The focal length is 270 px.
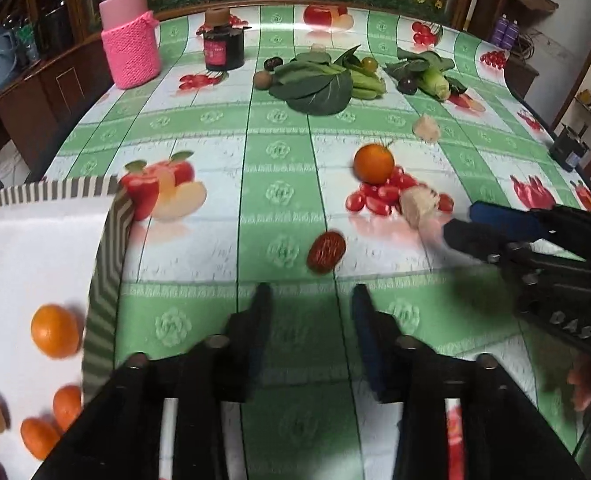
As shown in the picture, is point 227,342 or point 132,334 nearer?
point 227,342

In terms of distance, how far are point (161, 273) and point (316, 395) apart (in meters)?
0.116

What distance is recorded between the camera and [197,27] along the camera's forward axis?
357 mm

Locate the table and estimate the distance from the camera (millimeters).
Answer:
(279, 146), 224 millimeters

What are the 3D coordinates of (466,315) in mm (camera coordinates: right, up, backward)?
(112, -52, -149)

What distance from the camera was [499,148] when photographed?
0.260 m

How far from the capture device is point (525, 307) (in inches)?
2.92

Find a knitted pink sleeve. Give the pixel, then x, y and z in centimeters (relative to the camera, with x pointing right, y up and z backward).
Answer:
(131,45), at (-22.1, 24.9, -23.7)

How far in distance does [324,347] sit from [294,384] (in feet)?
0.086

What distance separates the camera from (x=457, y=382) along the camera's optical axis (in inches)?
2.55

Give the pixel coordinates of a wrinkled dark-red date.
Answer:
(326, 251)

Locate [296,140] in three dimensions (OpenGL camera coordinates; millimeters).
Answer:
(0, 87, -229)

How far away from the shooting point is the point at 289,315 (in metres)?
0.149

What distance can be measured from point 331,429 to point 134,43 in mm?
438

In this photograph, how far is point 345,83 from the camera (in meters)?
0.247

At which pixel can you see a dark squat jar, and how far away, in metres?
(224, 47), 0.280 metres

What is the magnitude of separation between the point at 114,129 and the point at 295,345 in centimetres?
29.0

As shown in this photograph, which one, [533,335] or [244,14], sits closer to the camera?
[533,335]

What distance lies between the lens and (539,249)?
0.591ft

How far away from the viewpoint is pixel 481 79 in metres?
0.395

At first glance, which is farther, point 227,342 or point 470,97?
point 470,97
